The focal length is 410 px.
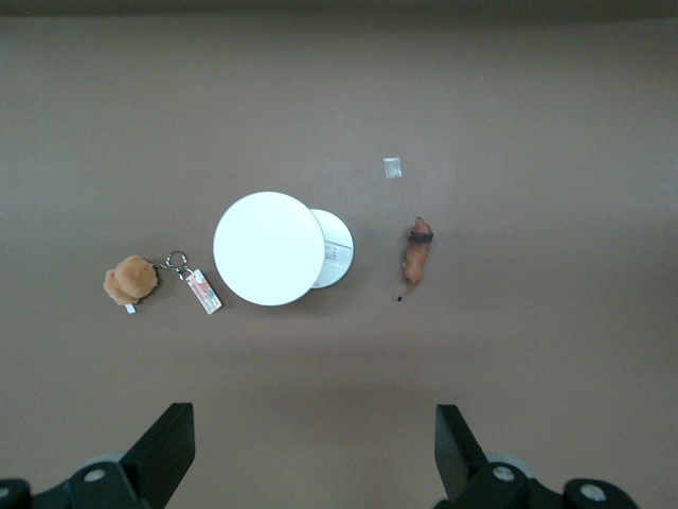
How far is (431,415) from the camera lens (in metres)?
0.65

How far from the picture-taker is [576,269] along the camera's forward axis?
0.63m

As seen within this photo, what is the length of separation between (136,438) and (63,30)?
67.0cm

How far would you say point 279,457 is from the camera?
667 mm

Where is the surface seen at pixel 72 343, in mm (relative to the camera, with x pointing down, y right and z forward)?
(139, -446, 673)

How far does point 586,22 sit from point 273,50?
0.48m

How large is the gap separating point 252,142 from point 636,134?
590 mm

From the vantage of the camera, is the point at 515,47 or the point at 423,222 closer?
the point at 423,222

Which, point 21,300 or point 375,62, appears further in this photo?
point 21,300

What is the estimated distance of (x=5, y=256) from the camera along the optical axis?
67.1 cm

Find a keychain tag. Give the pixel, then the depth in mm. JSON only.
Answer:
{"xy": [202, 292], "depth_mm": 657}

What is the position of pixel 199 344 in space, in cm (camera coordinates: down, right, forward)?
(13.8, -23.1, 66.4)

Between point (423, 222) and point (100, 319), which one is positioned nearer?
point (423, 222)

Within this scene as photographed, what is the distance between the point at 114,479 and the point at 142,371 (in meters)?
0.64

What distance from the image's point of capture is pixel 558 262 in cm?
63.4

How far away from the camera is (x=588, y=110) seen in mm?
622

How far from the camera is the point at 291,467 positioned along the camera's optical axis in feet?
2.19

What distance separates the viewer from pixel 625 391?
2.097ft
